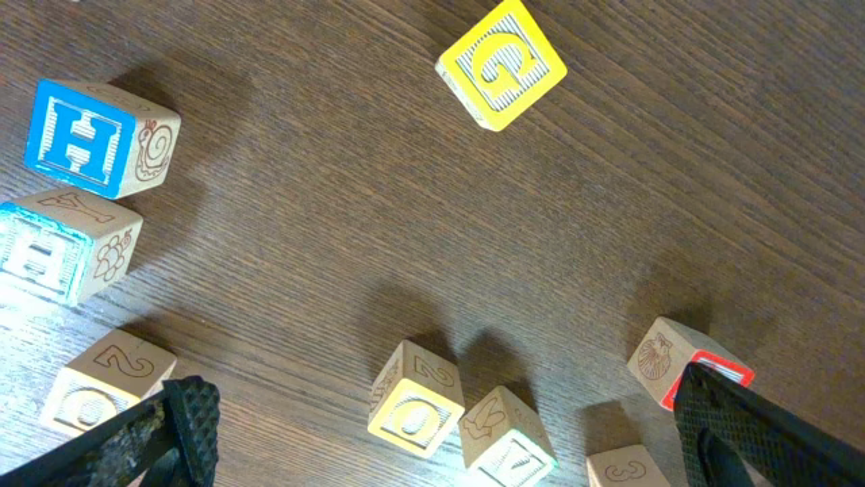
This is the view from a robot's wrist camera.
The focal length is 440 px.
<question>Are my fingertips within 8 cm of the blue-faced cube at [68, 232]? Yes or no?</question>
<answer>No.</answer>
<question>In gripper-forward terms, how far away is the pale block at [415, 398] from the tips? Tell me briefly.</question>
<answer>5.9 cm from the fingertips.</answer>
<question>How far is the pale block at [415, 398] laterally from where the fingertips are? Answer in a sentence.</question>
<answer>My estimate is 0.6 cm to the left.</answer>
